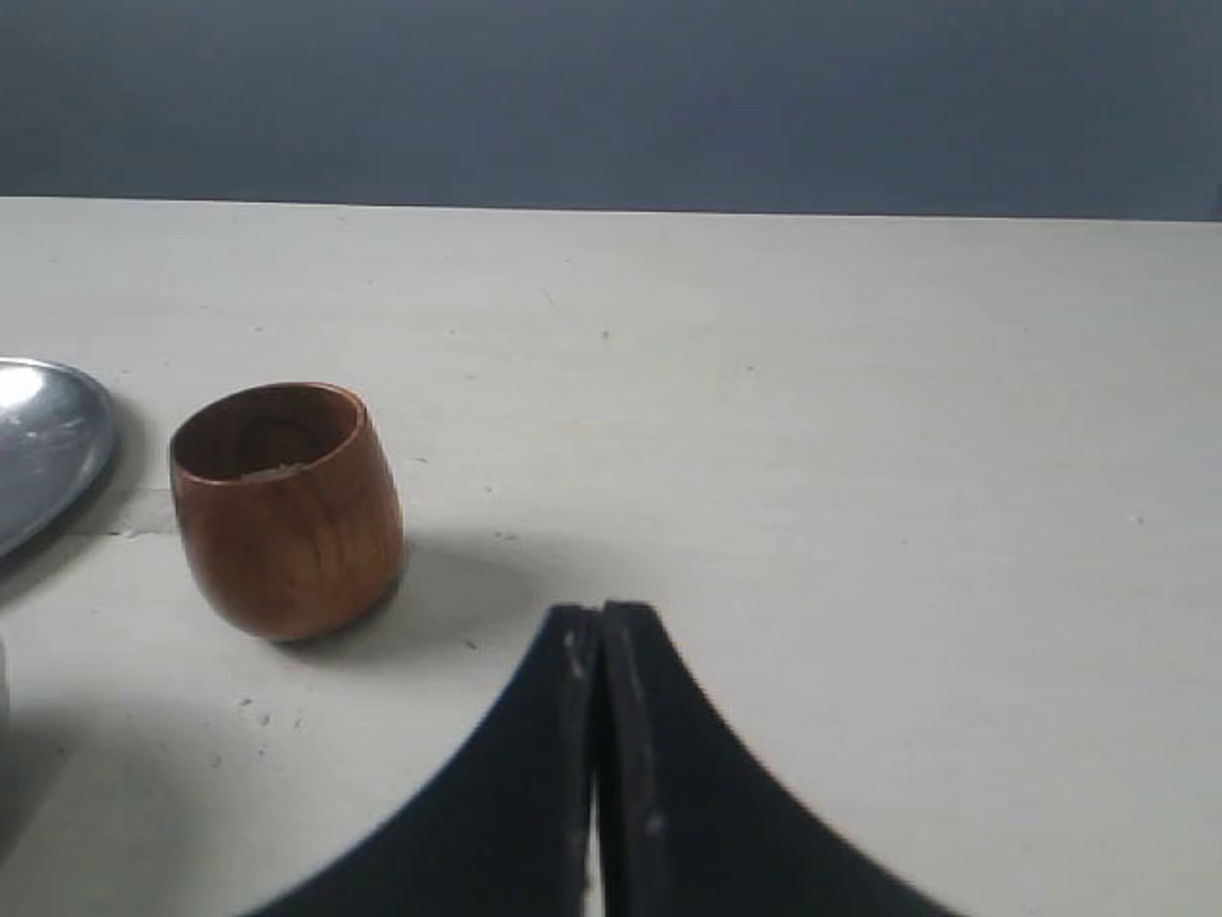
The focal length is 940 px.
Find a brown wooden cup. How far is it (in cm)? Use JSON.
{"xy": [287, 505], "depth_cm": 30.6}
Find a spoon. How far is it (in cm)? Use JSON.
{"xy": [58, 411], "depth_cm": 47.3}
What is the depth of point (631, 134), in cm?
85.7
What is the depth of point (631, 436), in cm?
45.5
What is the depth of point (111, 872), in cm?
28.1
